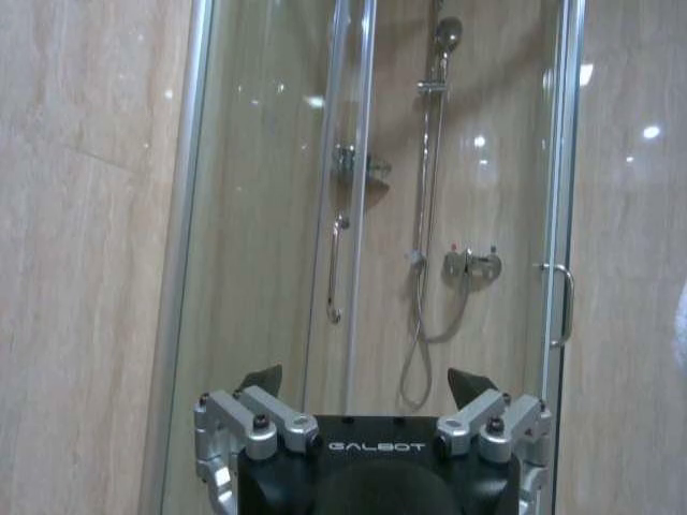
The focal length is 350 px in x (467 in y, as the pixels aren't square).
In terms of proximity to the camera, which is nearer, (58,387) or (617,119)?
(58,387)

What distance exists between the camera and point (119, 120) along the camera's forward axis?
0.71m

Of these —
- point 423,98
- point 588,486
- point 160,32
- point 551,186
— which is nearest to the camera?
point 160,32

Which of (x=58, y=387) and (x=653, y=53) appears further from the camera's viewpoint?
(x=653, y=53)

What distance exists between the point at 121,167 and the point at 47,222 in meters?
0.15

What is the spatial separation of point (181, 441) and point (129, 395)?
14.3 centimetres

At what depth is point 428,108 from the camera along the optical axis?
59.36 inches

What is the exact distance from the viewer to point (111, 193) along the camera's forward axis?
0.70 metres

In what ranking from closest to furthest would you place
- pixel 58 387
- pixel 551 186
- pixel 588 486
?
1. pixel 58 387
2. pixel 551 186
3. pixel 588 486

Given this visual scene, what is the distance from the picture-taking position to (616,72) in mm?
1267

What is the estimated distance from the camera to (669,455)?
3.618ft

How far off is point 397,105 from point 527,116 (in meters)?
0.54

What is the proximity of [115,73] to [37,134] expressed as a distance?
0.17m

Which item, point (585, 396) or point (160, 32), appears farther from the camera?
point (585, 396)

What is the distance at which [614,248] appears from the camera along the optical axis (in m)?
1.22

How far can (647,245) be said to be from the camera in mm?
1182

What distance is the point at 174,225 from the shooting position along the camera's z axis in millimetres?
830

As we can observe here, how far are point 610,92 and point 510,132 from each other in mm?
348

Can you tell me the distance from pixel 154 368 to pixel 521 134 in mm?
1372

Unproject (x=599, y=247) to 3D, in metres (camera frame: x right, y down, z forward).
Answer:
(0.899, -0.039, 1.235)

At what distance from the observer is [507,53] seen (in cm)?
112.2

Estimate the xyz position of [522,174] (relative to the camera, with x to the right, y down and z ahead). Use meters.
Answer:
(0.668, -0.252, 1.329)

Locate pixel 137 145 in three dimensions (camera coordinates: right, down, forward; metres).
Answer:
(-0.455, -0.189, 0.747)
